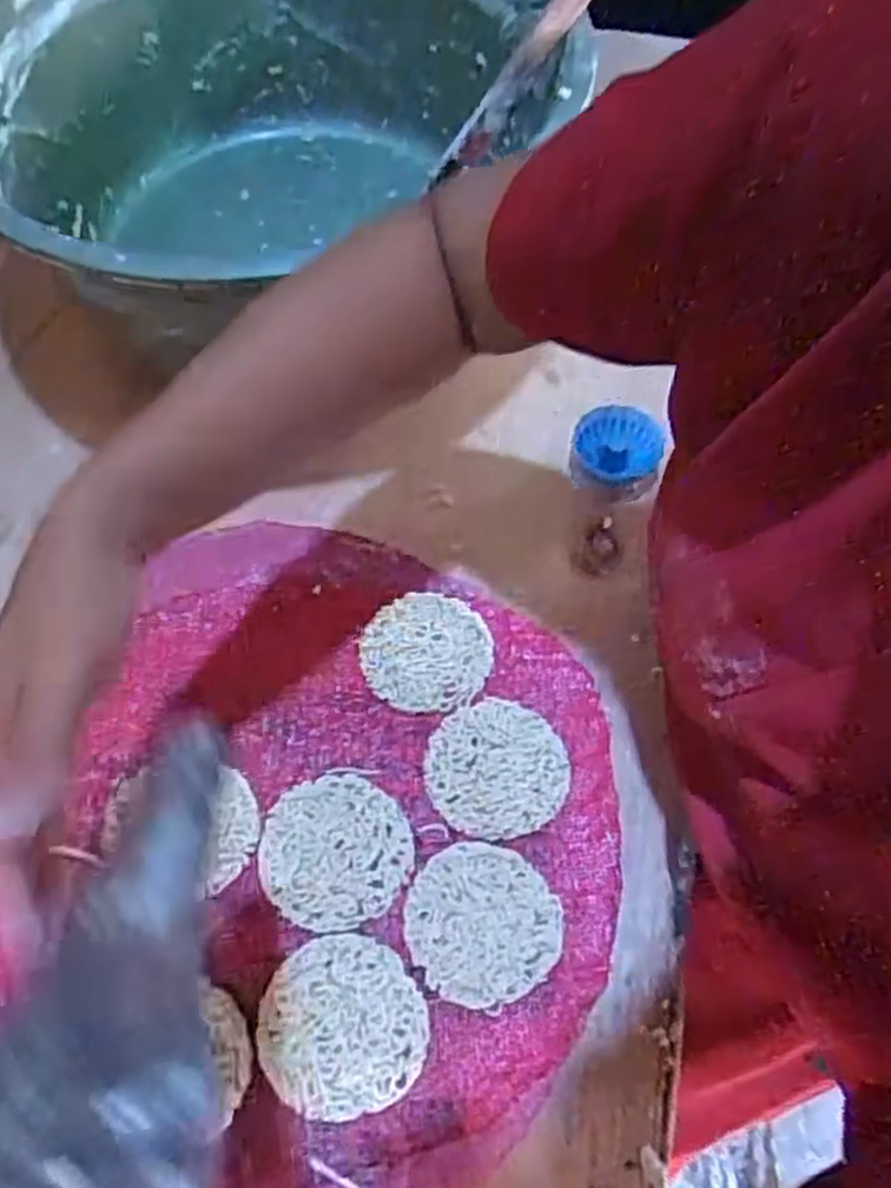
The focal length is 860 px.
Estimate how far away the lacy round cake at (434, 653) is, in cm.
52.1
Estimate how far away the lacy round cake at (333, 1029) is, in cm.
41.4
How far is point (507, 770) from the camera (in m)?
0.480
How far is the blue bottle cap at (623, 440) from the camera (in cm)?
59.2
